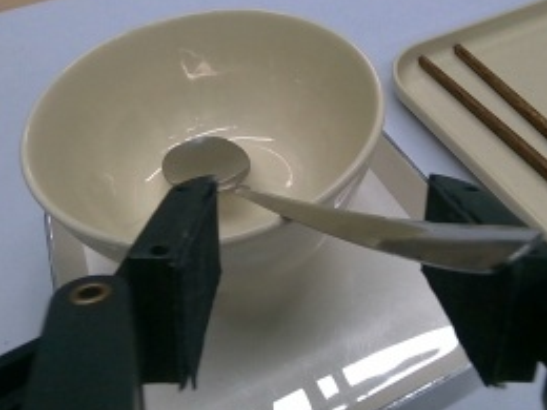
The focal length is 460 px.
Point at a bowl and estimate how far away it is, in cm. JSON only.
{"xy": [249, 76], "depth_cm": 20.5}
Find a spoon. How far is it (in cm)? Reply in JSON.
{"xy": [470, 249], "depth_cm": 6.9}
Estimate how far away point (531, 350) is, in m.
0.07
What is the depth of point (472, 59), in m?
0.26
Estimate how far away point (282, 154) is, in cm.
20.7
